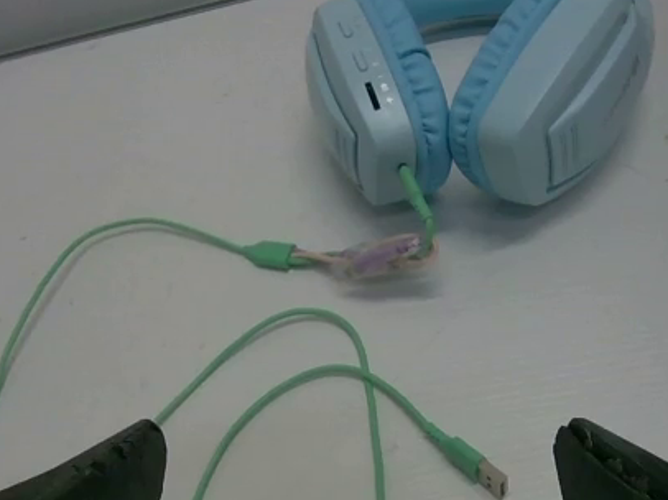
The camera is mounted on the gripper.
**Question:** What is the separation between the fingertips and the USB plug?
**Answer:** about 0.128 m

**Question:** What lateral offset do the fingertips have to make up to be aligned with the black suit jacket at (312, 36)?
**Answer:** no black suit jacket in view

